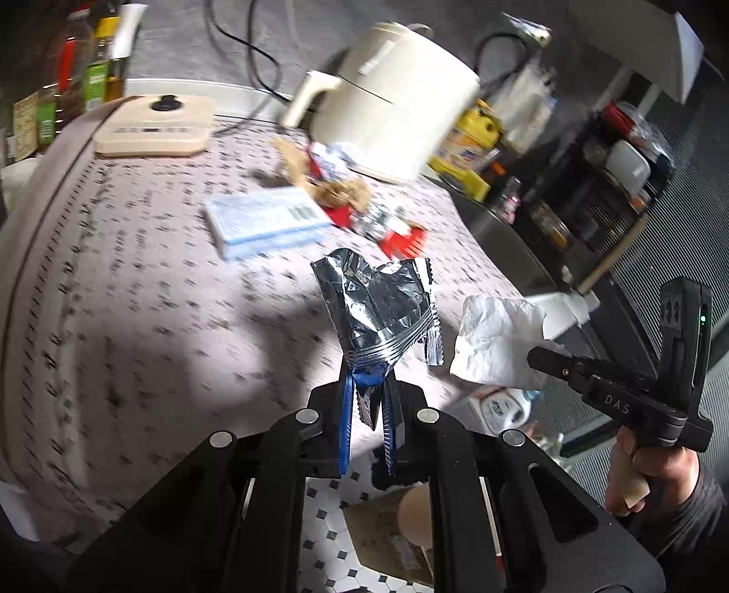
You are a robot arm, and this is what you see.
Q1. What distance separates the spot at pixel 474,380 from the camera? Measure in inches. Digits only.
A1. 8.3

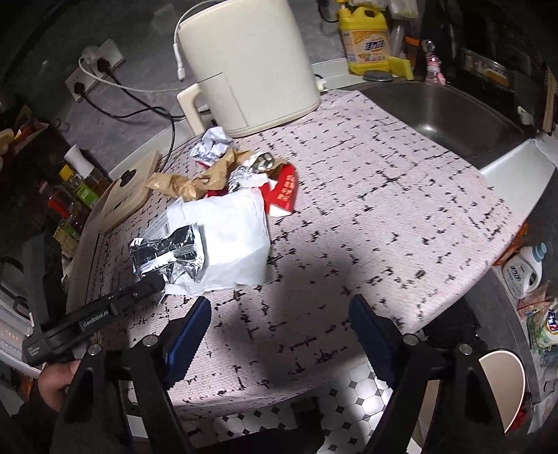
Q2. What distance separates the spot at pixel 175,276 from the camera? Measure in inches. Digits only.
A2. 8.1

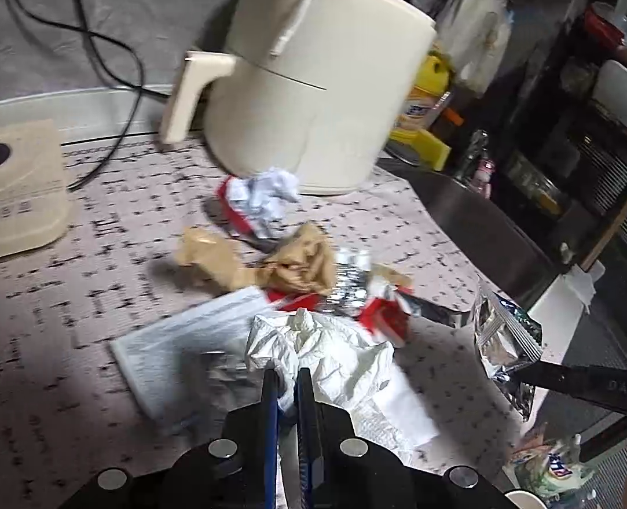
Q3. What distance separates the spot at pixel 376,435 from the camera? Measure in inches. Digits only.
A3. 5.2

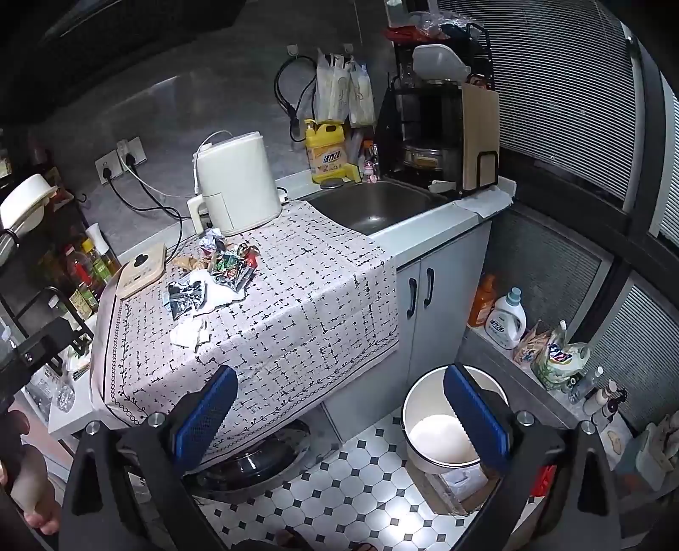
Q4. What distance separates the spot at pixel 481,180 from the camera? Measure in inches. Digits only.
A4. 24.6

